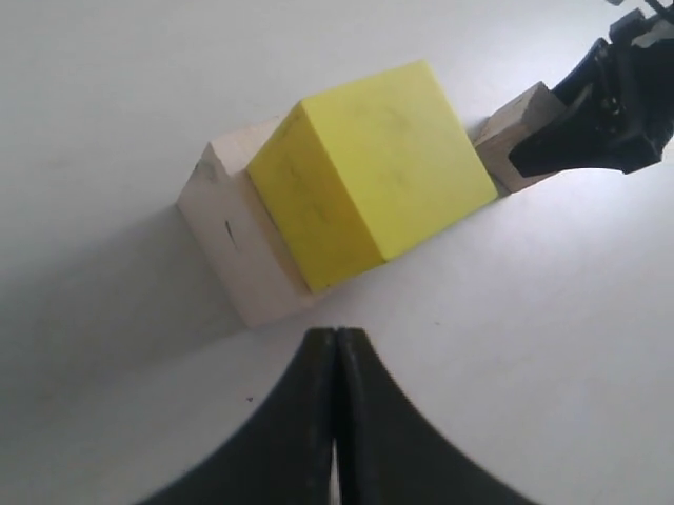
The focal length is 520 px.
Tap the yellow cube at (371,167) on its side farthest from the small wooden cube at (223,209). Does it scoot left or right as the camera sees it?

Left.

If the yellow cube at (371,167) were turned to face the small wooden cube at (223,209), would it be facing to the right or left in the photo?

Left.

